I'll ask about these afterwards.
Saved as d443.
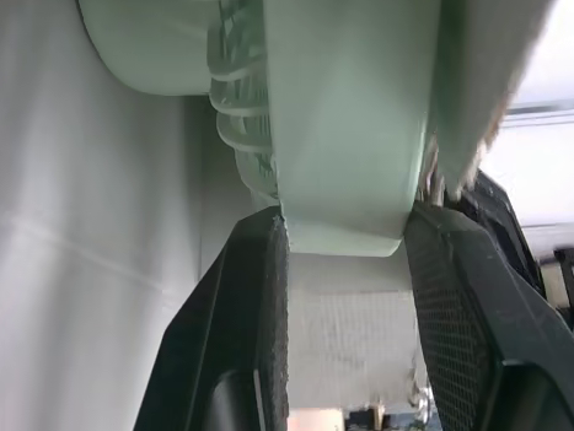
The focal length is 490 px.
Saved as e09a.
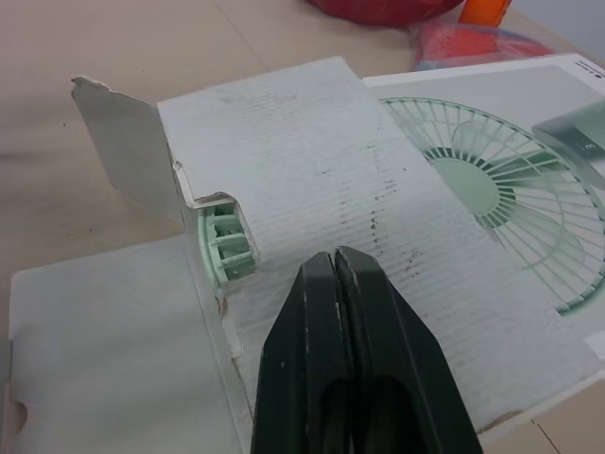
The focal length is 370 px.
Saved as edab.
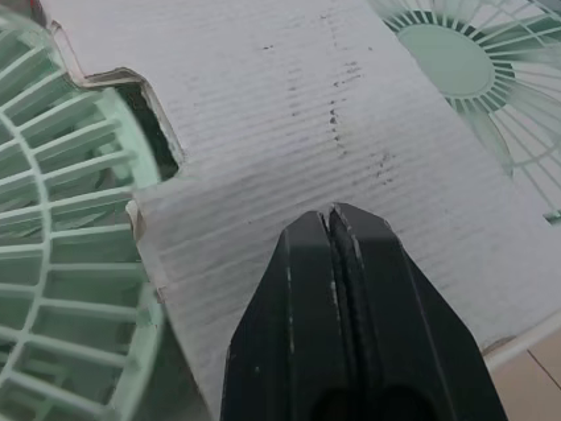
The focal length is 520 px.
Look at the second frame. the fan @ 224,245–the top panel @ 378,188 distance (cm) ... 5.5
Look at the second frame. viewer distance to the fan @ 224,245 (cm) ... 11.5
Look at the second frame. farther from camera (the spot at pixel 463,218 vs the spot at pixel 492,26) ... spot at pixel 492,26
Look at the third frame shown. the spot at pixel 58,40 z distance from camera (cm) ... 11.4
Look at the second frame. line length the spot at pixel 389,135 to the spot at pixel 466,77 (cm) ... 7.9
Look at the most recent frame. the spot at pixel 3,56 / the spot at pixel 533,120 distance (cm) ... 13.3
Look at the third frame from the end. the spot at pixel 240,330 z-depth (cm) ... 6.5
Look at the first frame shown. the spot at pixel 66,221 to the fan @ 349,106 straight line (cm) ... 8.0
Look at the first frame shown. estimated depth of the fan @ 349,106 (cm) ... 7.0
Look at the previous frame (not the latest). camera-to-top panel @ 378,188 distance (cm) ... 12.8
